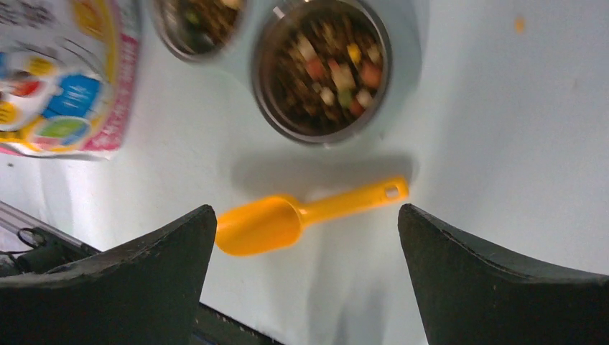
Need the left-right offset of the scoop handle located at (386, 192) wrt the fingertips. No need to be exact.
77 millimeters to the right
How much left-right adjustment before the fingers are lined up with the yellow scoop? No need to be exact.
54 millimeters to the left
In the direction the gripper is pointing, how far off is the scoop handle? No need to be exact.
95 millimeters
